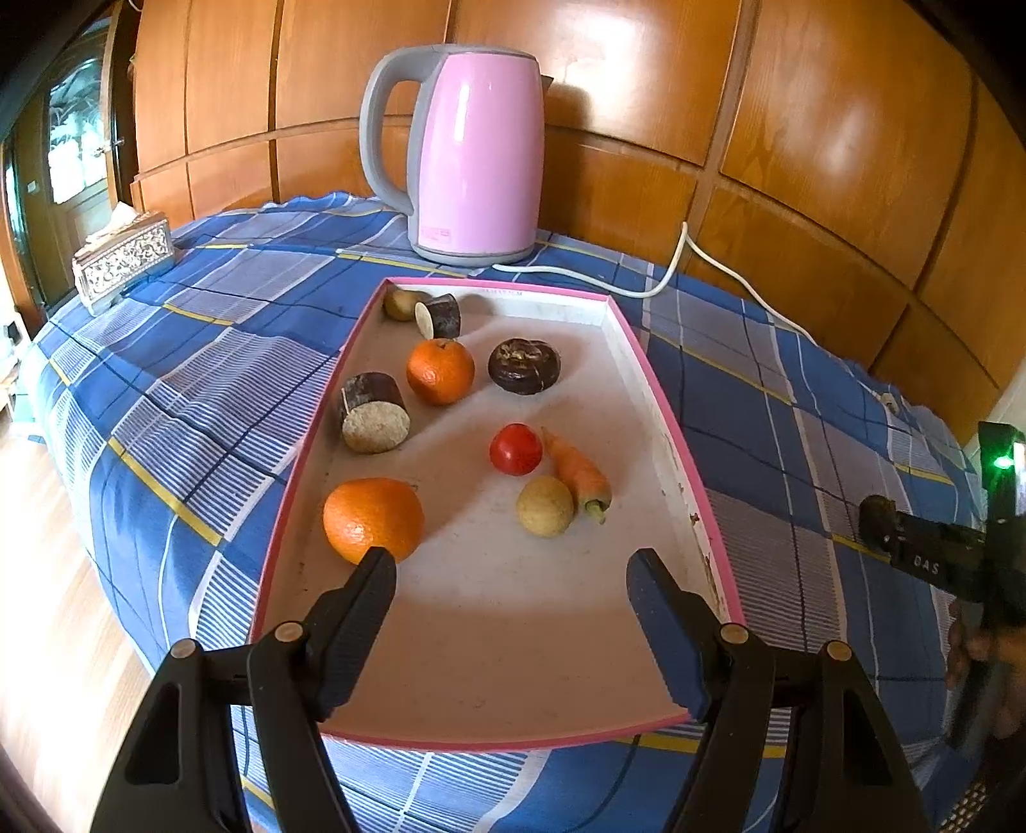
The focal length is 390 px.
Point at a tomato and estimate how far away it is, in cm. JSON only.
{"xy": [514, 452], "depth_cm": 18.7}
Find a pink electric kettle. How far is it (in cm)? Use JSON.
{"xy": [475, 151], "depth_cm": 28.8}
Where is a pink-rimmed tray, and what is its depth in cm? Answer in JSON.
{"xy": [511, 640], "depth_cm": 14.4}
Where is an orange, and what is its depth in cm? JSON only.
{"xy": [369, 513], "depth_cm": 13.7}
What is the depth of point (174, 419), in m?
0.20
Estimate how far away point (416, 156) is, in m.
0.30
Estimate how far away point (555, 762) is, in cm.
11.6
